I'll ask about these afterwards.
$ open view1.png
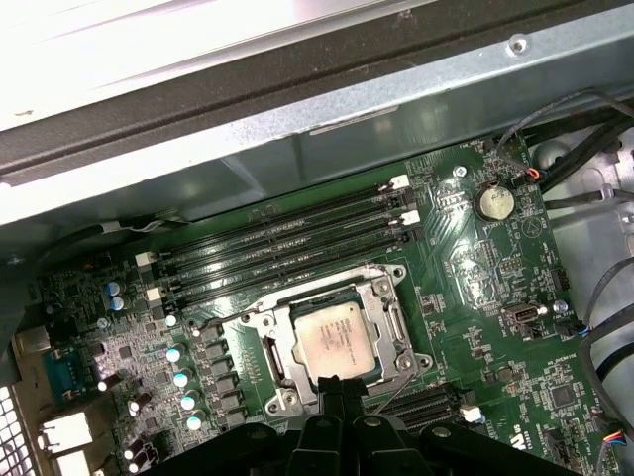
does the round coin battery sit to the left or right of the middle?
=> right
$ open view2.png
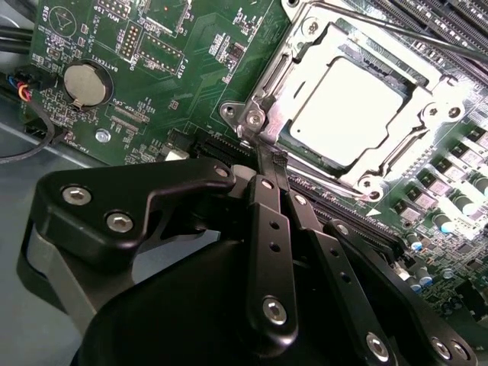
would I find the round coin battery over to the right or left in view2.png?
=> left
